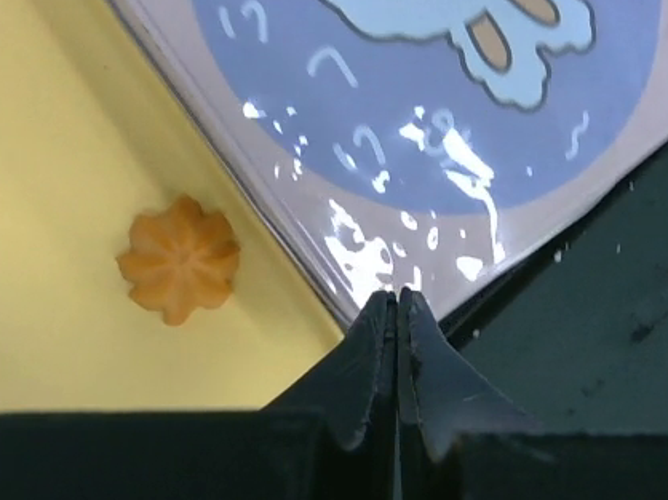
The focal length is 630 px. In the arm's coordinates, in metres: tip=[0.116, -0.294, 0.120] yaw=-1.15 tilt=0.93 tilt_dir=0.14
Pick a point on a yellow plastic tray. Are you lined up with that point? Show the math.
Yellow plastic tray: pixel (27, 130)
Where the gripper would land if it went straight down: (352, 291)
Error right in the image ~ -0.099 m
Error up in the image ~ 0.054 m
Image right, in the arm's axes = (cos(yaw), sin(yaw)) = (cos(-1.15), sin(-1.15)) = (0.408, -0.913)
Image up, in the arm's axes = (-sin(yaw), cos(yaw)) = (0.913, 0.408)
Move = error right * image right + error up * image up = -0.099 * (0.408, -0.913) + 0.054 * (0.913, 0.408) = (0.009, 0.112) m
New position = tip + move = (0.116, -0.294) + (0.009, 0.112) = (0.125, -0.182) m
Distance to move = sqrt(0.009**2 + 0.112**2) = 0.112 m
Lined up (within 0.02 m)? 0.112 >= 0.02, so no
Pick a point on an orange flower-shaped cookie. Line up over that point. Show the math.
Orange flower-shaped cookie: pixel (181, 264)
Where the gripper would land if it went straight down: (352, 291)
Error right in the image ~ -0.049 m
Error up in the image ~ 0.006 m
Image right, in the arm's axes = (cos(yaw), sin(yaw)) = (cos(-1.15), sin(-1.15)) = (0.408, -0.913)
Image up, in the arm's axes = (-sin(yaw), cos(yaw)) = (0.913, 0.408)
Move = error right * image right + error up * image up = -0.049 * (0.408, -0.913) + 0.006 * (0.913, 0.408) = (-0.015, 0.047) m
New position = tip + move = (0.116, -0.294) + (-0.015, 0.047) = (0.101, -0.247) m
Distance to move = sqrt((-0.015)**2 + 0.047**2) = 0.049 m
Lined up before moving (within 0.02 m)? 0.049 >= 0.02, so no
